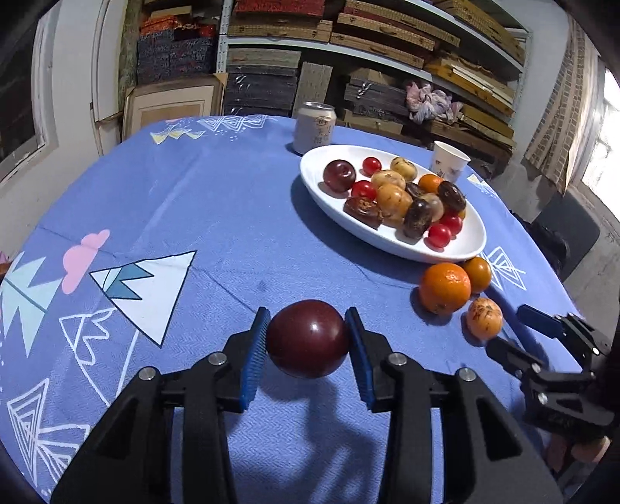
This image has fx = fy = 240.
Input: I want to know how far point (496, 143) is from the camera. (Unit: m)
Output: Depth: 1.053 m.
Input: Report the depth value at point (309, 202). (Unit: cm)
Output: I'd say 27.2 cm.
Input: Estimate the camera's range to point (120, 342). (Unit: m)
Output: Looks like 0.122 m.
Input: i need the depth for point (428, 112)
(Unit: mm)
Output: It's about 996 mm away.
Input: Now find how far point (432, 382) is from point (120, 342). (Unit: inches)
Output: Just about 7.3 in.
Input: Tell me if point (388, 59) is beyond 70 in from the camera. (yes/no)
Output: No
